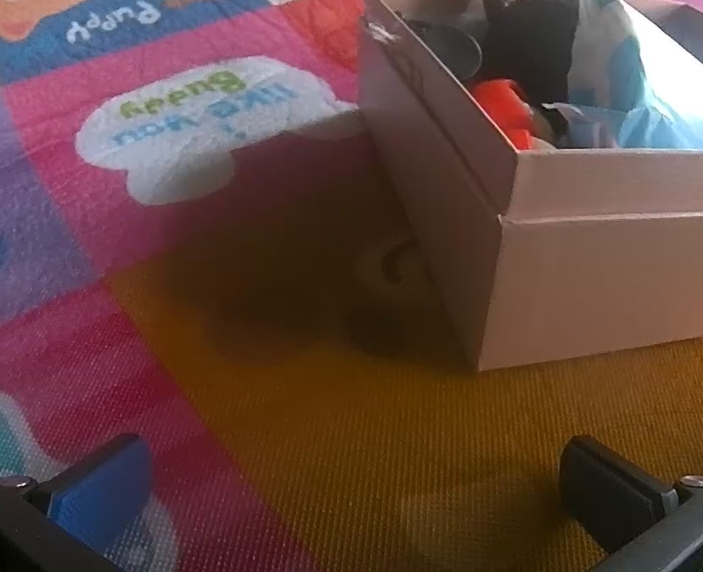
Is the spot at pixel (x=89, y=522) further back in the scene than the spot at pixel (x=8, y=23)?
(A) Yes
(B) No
B
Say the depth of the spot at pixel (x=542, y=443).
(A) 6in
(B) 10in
A
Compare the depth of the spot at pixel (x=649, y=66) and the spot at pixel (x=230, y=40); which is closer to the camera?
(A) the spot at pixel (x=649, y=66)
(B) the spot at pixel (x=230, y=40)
A
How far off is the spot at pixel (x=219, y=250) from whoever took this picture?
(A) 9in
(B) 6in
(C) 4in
A
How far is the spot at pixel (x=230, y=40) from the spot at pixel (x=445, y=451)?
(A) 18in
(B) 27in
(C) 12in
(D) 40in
C
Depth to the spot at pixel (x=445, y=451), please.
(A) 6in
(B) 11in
A
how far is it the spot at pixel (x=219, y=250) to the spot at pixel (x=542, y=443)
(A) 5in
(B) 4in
A
